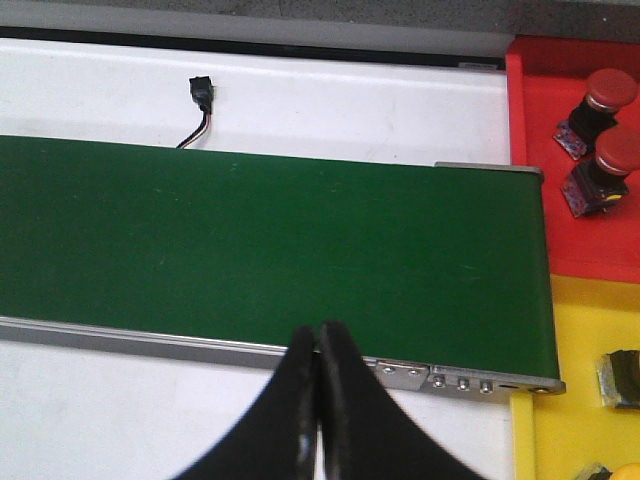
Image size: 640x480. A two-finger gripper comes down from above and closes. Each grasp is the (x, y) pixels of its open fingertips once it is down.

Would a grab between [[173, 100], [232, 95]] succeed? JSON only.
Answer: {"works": true}

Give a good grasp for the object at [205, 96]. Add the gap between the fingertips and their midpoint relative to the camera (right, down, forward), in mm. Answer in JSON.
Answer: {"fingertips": [[183, 101], [223, 95]], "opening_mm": 42, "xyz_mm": [-115, -133, 504]}

